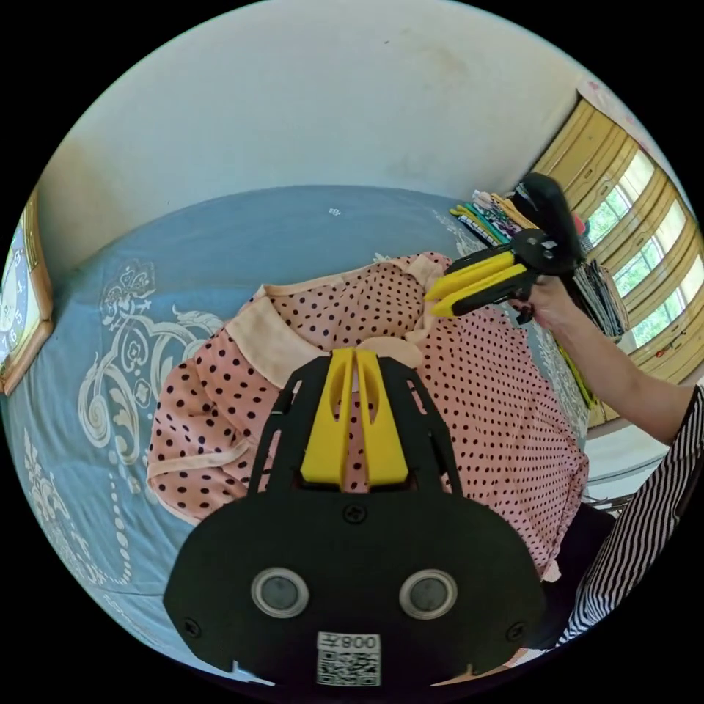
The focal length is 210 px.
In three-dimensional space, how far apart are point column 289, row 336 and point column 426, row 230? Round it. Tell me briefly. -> Roughly 43 cm in a straight line.
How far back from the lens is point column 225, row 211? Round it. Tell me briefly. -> Approximately 27 cm.
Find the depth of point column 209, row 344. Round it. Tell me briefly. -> About 18 cm.
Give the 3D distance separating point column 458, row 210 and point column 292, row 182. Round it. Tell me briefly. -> Roughly 55 cm in a straight line.
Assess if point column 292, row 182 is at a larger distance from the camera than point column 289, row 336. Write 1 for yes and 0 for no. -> 1
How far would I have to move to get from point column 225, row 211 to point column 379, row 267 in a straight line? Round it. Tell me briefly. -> Best guess: 30 cm.
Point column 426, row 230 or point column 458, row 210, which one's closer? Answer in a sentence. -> That's point column 426, row 230.
